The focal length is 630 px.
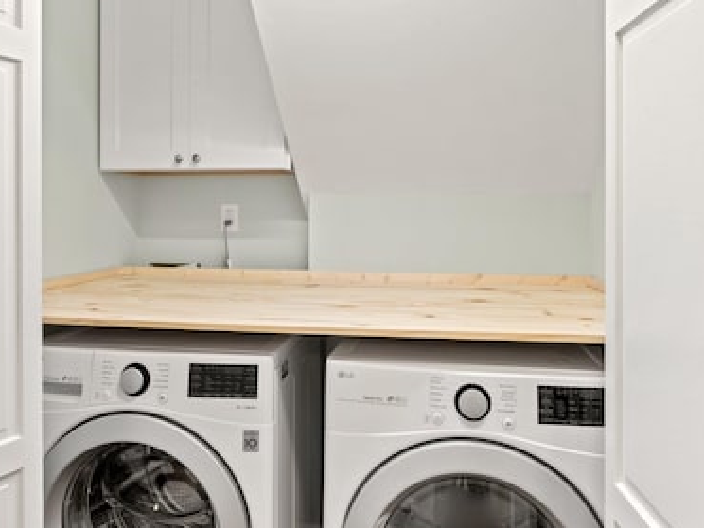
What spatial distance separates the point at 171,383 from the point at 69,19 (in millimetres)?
1499

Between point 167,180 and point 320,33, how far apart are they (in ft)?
3.26

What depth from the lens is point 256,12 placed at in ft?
6.81

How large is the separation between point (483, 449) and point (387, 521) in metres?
0.31

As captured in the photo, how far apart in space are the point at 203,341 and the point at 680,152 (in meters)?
1.32

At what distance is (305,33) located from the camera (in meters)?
2.10

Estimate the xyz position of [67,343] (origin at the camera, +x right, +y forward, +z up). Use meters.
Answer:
(-0.80, 1.78, -0.22)

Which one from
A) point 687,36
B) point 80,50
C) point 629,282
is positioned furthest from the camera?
point 80,50

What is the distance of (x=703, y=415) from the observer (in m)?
0.88

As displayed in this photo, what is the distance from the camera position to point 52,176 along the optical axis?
2213 mm

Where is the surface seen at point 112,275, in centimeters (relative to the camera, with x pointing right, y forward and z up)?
(-98, 256, -4)

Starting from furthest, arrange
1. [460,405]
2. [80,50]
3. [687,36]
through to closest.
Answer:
[80,50] > [460,405] > [687,36]

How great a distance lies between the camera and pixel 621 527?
3.96 feet

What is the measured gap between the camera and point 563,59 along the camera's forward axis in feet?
6.76

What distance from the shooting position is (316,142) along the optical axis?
236 centimetres

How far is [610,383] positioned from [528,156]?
1248 millimetres

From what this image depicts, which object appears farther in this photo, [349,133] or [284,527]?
[349,133]

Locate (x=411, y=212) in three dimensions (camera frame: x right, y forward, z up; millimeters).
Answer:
(234, 2497, 205)

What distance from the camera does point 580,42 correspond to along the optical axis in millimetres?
2015

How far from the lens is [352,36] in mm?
2091

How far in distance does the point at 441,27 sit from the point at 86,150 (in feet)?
4.68

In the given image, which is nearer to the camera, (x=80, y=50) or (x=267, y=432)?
(x=267, y=432)

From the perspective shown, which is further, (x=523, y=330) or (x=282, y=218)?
(x=282, y=218)
